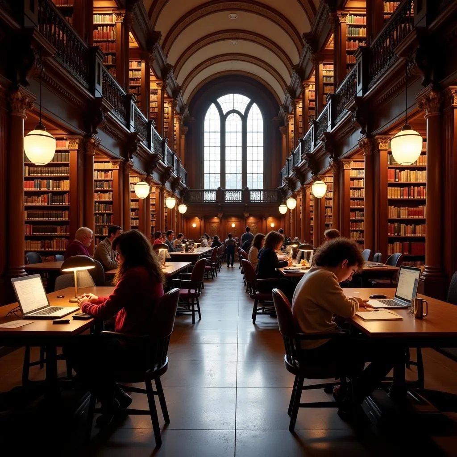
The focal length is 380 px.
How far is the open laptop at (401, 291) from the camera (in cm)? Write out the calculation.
Opposite edges: (419, 268), (382, 308)
Physical size ≈ 38.8 cm
Size in the image = √((419 - 382)² + (308 - 268)²) = 54 px
Distance = focal length × physical size / size in the image = 380 × 38.8 / 54 = 273.0 cm
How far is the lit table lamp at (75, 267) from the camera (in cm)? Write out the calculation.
Opposite edges: (91, 258), (70, 302)
Physical size ≈ 33.6 cm
Size in the image = √((91 - 70)² + (302 - 258)²) = 49 px
Distance = focal length × physical size / size in the image = 380 × 33.6 / 49 = 260.6 cm
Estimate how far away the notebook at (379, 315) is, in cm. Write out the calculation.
Opposite edges: (356, 316), (399, 315)
Physical size ≈ 26.3 cm
Size in the image = √((399 - 356)² + (316 - 315)²) = 43 px
Distance = focal length × physical size / size in the image = 380 × 26.3 / 43 = 232.4 cm
